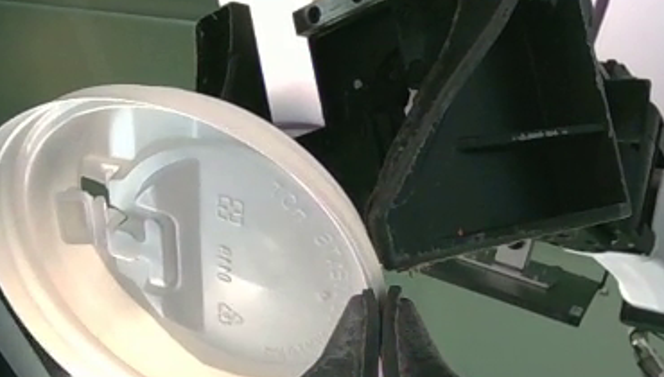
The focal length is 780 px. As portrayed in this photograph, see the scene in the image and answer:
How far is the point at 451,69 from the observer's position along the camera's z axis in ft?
0.597

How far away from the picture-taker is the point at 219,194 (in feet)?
0.553

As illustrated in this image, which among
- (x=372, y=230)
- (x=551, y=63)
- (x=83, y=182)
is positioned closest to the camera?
(x=372, y=230)

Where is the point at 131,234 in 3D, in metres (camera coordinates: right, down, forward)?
(-0.045, 0.011, 0.181)

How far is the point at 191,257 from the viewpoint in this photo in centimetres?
18.0

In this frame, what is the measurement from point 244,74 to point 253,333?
11.6 cm

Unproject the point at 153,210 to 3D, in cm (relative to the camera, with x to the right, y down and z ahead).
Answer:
(-4.0, 0.5, 17.7)

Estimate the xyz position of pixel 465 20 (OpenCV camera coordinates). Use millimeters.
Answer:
(33, -41, 191)

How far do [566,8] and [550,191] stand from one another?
0.050 m

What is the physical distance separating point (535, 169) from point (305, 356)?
7.3cm

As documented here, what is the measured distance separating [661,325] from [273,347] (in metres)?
0.430

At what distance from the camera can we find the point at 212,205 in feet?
0.562

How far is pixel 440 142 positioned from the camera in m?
0.170

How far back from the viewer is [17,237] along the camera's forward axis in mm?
180

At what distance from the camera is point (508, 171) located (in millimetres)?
183

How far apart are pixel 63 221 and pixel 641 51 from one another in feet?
2.189

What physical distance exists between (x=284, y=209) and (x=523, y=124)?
2.81 inches

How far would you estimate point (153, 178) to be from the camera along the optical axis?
0.173 metres

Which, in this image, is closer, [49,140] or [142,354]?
[49,140]

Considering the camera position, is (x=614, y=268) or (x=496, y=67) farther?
(x=614, y=268)

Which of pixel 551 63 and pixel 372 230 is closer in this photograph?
pixel 372 230

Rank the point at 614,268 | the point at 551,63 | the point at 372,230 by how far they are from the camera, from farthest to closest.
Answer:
the point at 614,268
the point at 551,63
the point at 372,230

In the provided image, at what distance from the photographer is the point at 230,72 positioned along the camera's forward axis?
0.266 meters
